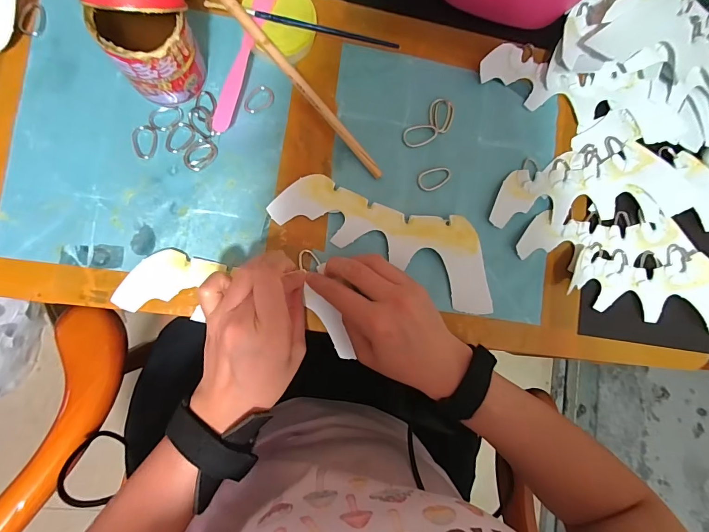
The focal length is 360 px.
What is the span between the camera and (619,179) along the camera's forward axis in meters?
0.38

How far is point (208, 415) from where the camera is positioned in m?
0.27

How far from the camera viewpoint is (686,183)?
39.4 centimetres

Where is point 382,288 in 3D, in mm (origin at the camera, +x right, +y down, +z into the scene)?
(22, 18, 281)

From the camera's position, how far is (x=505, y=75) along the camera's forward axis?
1.192 feet

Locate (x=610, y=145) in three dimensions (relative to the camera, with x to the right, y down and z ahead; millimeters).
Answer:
(272, -128, 379)

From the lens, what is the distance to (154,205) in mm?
315

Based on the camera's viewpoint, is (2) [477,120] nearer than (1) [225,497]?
No

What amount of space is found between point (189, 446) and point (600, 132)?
486 mm

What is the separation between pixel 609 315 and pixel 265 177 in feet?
1.23

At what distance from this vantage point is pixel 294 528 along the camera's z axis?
0.21m

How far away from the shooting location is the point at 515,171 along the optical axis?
0.36 m

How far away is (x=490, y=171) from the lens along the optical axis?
361 millimetres

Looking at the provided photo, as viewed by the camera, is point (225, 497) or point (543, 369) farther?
point (543, 369)

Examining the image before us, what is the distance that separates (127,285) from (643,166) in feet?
1.71

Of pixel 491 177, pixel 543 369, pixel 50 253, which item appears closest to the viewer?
pixel 50 253

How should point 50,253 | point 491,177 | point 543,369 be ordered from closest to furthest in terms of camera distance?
point 50,253 → point 491,177 → point 543,369

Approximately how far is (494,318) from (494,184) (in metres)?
0.14

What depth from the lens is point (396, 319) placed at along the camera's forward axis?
0.904ft

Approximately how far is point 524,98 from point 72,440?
569 millimetres

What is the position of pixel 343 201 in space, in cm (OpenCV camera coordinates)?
(-1.1, -6.0, 33.3)

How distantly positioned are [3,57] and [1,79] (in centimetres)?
1.8

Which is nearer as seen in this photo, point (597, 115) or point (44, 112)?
point (44, 112)
